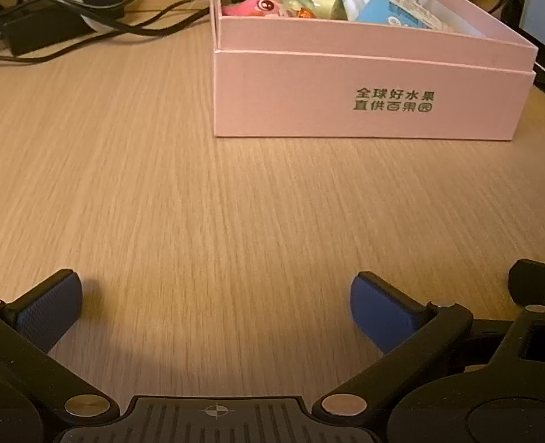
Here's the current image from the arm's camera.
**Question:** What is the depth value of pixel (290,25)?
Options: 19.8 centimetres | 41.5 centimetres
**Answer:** 19.8 centimetres

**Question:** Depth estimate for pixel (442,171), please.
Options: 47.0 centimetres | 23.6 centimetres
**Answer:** 23.6 centimetres

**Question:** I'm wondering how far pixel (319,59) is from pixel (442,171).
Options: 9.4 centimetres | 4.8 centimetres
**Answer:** 9.4 centimetres

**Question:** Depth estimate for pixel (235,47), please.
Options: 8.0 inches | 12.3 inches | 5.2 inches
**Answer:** 8.0 inches

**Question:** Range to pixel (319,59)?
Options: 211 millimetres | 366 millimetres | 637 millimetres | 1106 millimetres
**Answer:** 211 millimetres

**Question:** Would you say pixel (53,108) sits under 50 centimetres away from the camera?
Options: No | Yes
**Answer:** Yes

